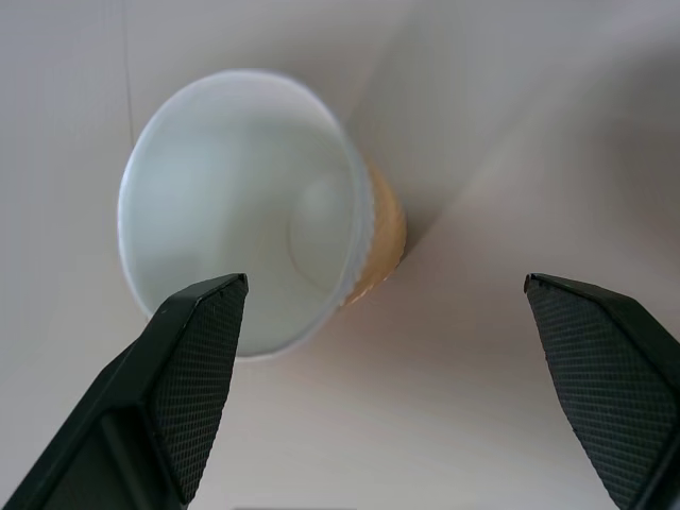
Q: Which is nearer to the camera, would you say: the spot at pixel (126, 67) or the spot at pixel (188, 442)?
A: The spot at pixel (188, 442)
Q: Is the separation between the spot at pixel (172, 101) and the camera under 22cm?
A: Yes
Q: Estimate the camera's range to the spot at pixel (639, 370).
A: 6.5cm
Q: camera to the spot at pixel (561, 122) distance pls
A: 15.7cm
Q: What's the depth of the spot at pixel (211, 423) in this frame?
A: 7.9cm
